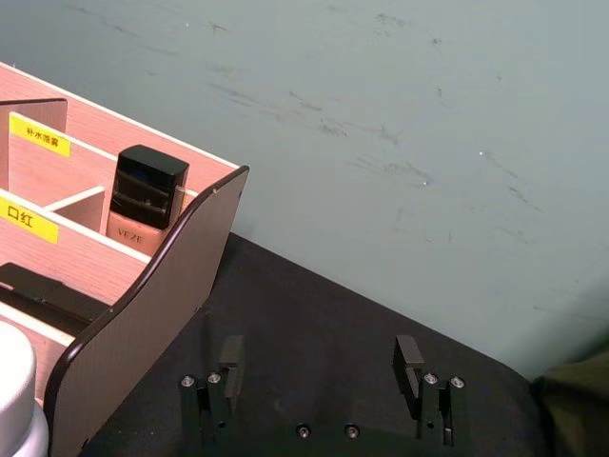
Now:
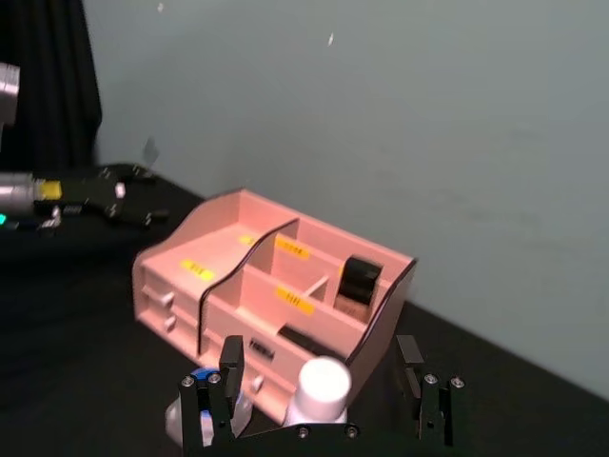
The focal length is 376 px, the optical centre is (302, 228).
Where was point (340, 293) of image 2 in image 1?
[114, 207]
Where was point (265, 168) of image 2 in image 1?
[38, 44]
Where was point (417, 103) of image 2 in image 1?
out of view
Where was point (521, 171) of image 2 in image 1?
[381, 69]
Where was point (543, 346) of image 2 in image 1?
[388, 283]
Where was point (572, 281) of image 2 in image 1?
[422, 208]
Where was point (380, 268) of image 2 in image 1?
[181, 167]
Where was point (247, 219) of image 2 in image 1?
out of view
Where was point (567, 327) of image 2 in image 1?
[412, 260]
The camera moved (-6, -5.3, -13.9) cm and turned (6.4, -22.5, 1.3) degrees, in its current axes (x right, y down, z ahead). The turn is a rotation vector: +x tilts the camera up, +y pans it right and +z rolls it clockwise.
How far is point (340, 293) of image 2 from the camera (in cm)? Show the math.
In image 1: (114, 207)
Lens distortion: small
Corrected for the turn = (114, 207) rotated by (-6.4, 22.5, -1.3) degrees = (275, 252)
Shift in x = 275 - 340 = -65 px
Pixels from centre = 275 - 302 = -27 px
Depth = (focal length × move right - pixels from centre × move ahead) / shift = (376 × (-6) - (-27) × (-13.9)) / (-65) = (-2256 - 375.3) / (-65) = -2631.3 / (-65) = 40.5 cm
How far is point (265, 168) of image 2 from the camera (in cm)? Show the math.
In image 1: (38, 44)
Lens distortion: small
Corrected for the turn = (38, 44) rotated by (-6.4, 22.5, -1.3) degrees = (221, 121)
Shift in y = 121 - 168 = -47 px
Pixels from centre = 121 - 228 = -107 px
Depth = (focal length × move down - pixels from centre × move ahead) / shift = (376 × (-5.3) - (-107) × (-13.9)) / (-47) = (-1992.8 - 1487.3) / (-47) = -3480.1 / (-47) = 74.0 cm
